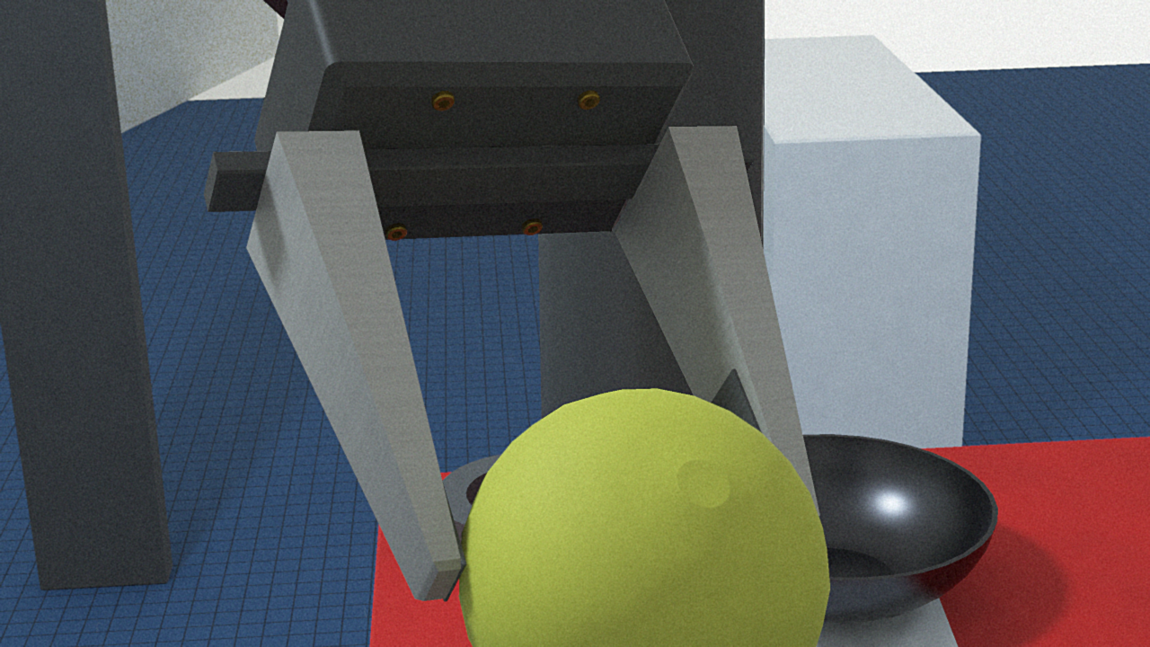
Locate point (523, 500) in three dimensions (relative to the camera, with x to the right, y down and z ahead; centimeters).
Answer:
(-0.9, 3.2, 32.0)

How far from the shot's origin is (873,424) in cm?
277.0

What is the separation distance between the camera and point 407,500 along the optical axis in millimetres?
332

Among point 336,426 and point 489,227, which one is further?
point 489,227

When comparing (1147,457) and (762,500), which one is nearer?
(762,500)

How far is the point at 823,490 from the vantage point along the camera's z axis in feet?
3.581

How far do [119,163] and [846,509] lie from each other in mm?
1605

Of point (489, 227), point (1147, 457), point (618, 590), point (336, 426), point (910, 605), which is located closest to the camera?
point (618, 590)

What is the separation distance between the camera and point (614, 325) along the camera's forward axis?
2.032ft

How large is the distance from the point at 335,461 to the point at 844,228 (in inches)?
38.51

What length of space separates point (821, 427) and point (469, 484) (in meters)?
1.717

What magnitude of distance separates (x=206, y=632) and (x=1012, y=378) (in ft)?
5.196

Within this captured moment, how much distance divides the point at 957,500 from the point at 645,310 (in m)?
0.487

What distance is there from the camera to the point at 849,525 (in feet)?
3.538

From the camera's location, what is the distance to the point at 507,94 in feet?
1.257

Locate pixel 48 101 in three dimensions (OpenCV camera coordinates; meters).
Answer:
(-0.705, -0.298, 2.391)

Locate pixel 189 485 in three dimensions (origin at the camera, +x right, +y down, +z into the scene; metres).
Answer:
(-0.644, 0.271, 2.977)

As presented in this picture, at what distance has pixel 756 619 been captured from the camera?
0.313 m

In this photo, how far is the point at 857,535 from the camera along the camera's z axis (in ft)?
3.520

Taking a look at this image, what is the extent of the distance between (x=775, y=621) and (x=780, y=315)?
239.5cm

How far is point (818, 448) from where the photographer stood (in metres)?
1.095

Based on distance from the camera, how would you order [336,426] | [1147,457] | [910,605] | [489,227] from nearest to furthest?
[336,426] < [489,227] < [910,605] < [1147,457]

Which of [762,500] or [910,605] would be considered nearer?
[762,500]
